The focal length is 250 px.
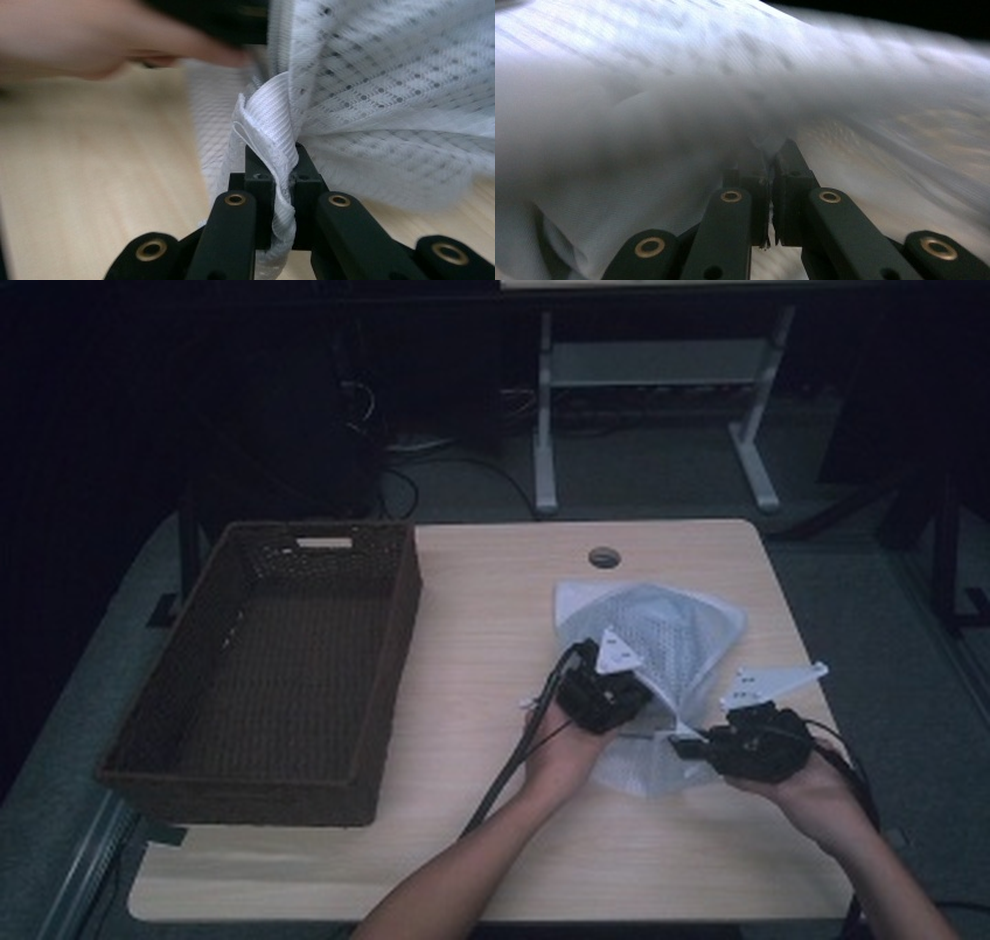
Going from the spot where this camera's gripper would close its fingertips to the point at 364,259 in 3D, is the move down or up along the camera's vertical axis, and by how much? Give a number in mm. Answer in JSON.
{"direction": "down", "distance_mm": 17}

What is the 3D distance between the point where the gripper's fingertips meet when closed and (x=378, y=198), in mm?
88

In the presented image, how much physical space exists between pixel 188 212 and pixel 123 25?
11.5 cm

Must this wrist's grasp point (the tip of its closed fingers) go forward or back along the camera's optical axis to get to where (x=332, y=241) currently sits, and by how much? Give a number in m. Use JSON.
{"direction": "back", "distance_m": 0.054}

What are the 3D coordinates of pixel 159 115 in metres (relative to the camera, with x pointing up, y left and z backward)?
(0.020, 0.073, -0.210)

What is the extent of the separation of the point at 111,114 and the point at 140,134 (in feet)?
0.126

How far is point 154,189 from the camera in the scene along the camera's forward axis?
179 millimetres

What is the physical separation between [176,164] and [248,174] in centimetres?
12.0

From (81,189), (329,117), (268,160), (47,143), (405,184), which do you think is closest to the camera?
(268,160)

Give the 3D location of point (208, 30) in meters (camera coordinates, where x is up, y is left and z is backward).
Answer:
(0.050, 0.018, -0.117)

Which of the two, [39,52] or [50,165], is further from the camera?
[50,165]

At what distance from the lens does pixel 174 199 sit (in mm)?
174

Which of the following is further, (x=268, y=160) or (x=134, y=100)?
(x=134, y=100)

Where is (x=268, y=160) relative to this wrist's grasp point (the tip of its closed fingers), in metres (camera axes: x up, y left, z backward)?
(0.000, 0.002, 0.026)

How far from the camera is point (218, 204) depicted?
0.068 meters

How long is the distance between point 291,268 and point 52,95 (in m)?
0.253

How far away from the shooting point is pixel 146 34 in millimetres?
119

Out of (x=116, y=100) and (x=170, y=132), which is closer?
(x=170, y=132)

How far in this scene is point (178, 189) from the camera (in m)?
0.178

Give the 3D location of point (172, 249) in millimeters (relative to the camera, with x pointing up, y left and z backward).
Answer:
(-24, 17, -56)

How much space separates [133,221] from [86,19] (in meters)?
0.123

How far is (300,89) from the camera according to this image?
3.73 inches

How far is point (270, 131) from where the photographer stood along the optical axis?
0.090 meters

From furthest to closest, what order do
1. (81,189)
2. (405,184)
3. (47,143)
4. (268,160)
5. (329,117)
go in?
(47,143)
(81,189)
(405,184)
(329,117)
(268,160)

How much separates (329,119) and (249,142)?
4.6cm

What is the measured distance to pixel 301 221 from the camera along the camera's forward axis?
0.247 ft

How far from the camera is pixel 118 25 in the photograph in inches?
4.66
